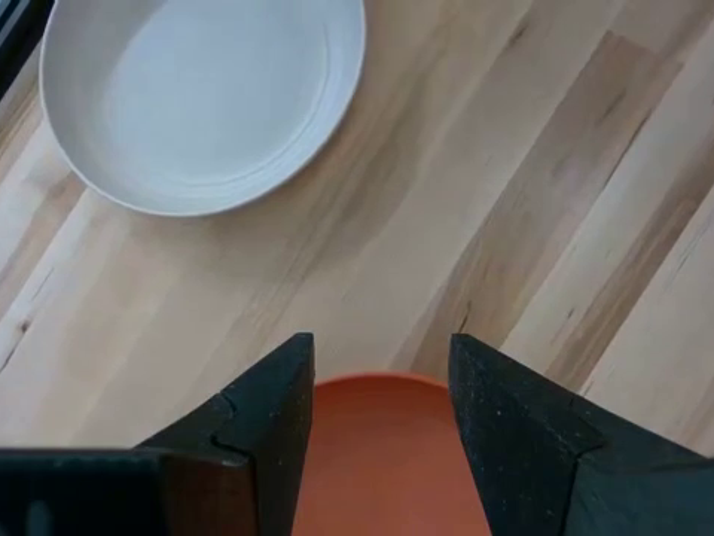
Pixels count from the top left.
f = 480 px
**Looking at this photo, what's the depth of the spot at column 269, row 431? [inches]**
2.5

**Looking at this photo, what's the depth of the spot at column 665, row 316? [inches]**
9.8

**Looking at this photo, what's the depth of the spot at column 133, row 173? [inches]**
11.5

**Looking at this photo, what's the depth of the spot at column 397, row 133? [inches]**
11.1

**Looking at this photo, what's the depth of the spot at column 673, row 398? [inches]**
9.6

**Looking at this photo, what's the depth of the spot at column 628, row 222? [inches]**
10.1

